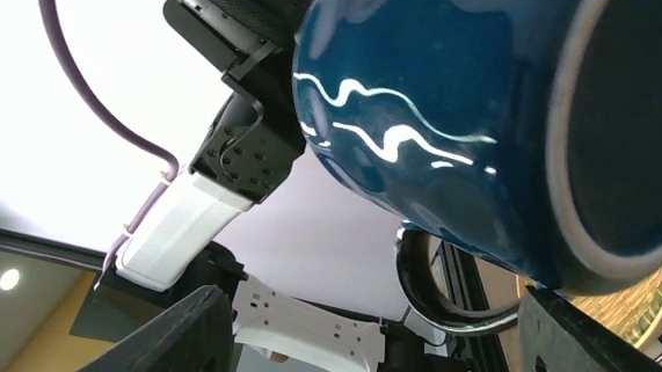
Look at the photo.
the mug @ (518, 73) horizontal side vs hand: right
